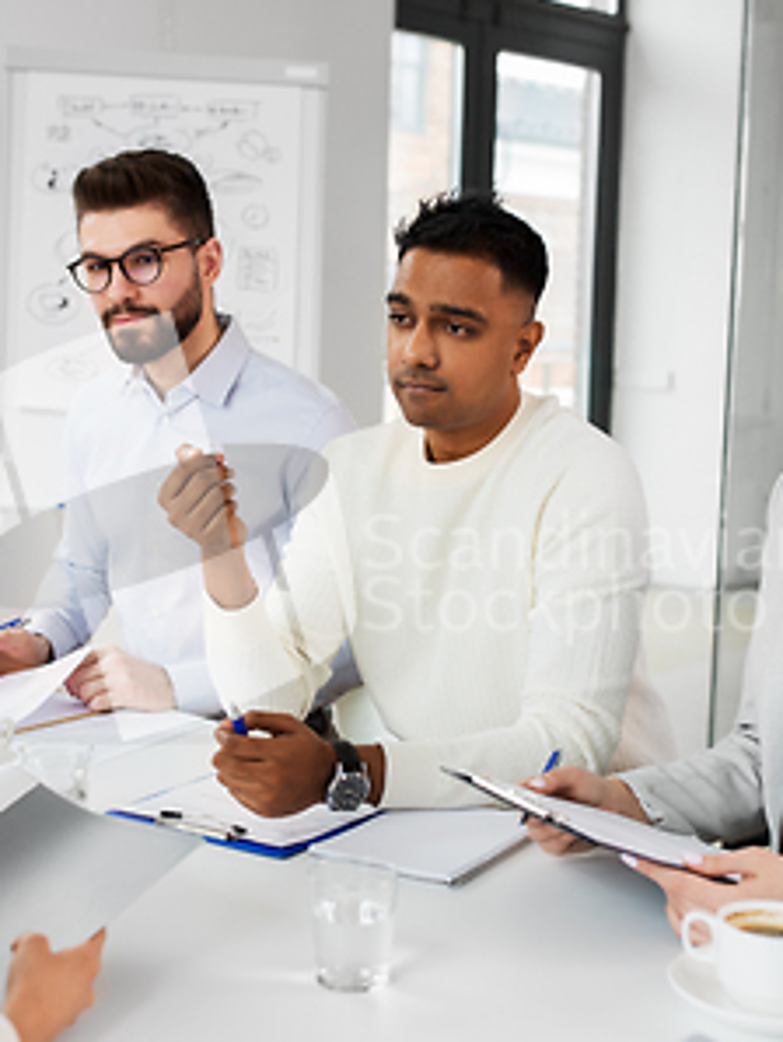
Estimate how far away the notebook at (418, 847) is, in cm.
142.5
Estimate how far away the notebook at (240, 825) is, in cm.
148.2
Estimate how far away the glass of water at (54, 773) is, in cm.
154.9
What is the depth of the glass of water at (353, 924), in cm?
110.1
